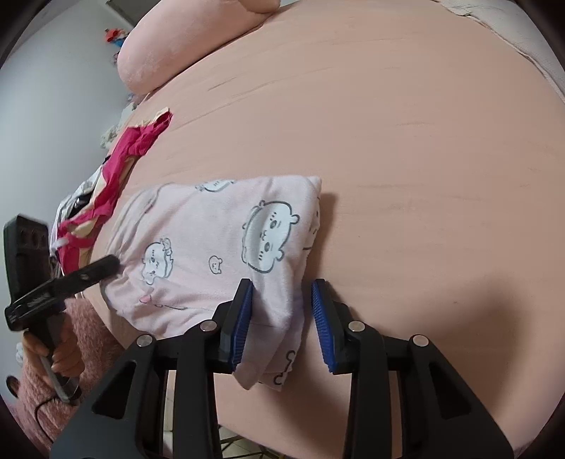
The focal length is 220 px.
1. Give me the depth of the point at 228,200.
Around 128 millimeters
2. How far from the camera would you say the point at 387,135 is?
Around 134 millimeters
3. Between the point at 367,158 and the point at 306,91, which is at greater depth?
The point at 306,91
